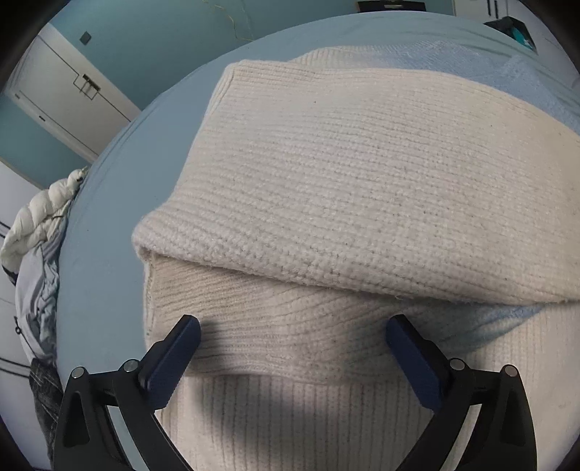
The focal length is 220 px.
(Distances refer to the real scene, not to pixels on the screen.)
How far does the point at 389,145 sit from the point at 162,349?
0.514 feet

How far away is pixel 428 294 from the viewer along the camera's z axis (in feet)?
0.275

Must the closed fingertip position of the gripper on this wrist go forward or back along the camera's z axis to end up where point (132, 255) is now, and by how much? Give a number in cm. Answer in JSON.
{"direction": "forward", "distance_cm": 8.3}

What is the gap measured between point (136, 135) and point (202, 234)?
53.2 centimetres

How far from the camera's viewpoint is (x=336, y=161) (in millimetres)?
121

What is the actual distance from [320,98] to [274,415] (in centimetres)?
22.3

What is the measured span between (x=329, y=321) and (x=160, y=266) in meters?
0.118

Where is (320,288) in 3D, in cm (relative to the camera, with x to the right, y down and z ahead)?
(1.4, 1.7, 10.4)

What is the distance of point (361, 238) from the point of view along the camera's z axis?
0.316 ft

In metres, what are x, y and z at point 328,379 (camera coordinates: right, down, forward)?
(0.018, 0.060, 0.092)

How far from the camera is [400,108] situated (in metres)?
0.122

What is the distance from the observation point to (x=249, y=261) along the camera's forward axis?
0.105 m

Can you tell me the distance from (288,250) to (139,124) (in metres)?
0.655

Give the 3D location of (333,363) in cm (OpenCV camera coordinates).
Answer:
(2.0, 5.2, 9.4)

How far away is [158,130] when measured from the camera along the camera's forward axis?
13.30 inches

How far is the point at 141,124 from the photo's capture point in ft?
1.416

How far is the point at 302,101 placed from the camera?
0.160m

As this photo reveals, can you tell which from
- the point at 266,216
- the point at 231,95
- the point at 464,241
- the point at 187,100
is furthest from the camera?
the point at 187,100

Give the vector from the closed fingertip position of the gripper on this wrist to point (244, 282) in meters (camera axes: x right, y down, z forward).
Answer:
(-0.025, -0.018, -0.012)

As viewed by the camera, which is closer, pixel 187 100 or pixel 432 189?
pixel 432 189

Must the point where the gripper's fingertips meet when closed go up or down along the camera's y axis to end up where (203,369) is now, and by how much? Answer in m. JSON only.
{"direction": "down", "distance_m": 0.030}

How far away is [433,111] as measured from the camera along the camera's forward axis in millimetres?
113

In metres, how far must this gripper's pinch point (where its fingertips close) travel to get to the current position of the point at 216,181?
0.097

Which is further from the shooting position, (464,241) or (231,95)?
(231,95)

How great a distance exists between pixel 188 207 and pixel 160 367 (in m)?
0.099

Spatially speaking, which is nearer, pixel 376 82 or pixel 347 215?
pixel 347 215

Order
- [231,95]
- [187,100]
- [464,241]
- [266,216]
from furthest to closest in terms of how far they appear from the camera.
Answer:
[187,100] → [231,95] → [266,216] → [464,241]
